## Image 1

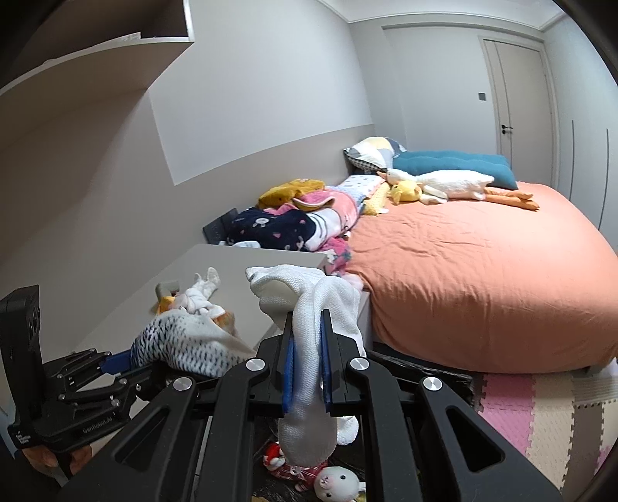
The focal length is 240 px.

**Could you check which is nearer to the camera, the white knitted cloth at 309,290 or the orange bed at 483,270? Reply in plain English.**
It looks like the white knitted cloth is nearer.

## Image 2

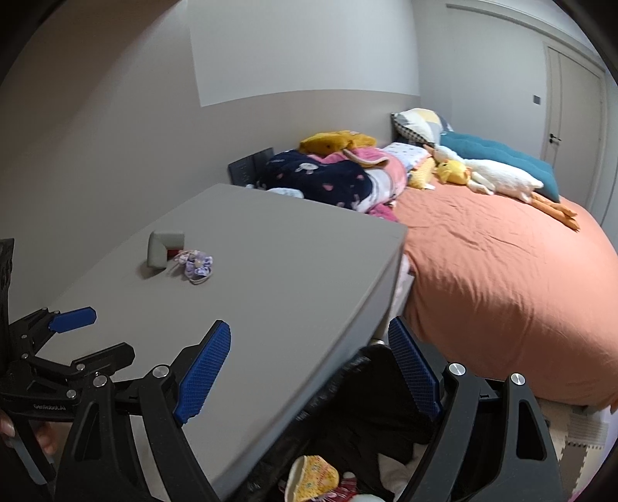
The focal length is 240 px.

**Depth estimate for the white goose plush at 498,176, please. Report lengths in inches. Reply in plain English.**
It's about 39.0 inches away.

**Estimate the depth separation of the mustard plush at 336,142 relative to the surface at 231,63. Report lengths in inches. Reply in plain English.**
The mustard plush at 336,142 sits 9.7 inches further back.

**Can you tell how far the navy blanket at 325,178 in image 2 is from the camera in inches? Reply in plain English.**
About 20.9 inches.

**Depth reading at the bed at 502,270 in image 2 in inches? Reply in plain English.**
Roughly 24.0 inches from the viewpoint.

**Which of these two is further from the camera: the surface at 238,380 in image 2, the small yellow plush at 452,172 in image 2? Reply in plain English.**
The small yellow plush at 452,172 in image 2 is deeper.

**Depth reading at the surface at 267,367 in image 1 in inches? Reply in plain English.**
Roughly 3.1 inches from the viewpoint.

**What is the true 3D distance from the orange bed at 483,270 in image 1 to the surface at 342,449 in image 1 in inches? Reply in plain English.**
It's about 30.5 inches.

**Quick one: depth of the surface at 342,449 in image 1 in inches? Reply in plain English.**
That's 14.7 inches.

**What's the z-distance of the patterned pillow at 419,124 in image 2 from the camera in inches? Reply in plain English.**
About 54.1 inches.

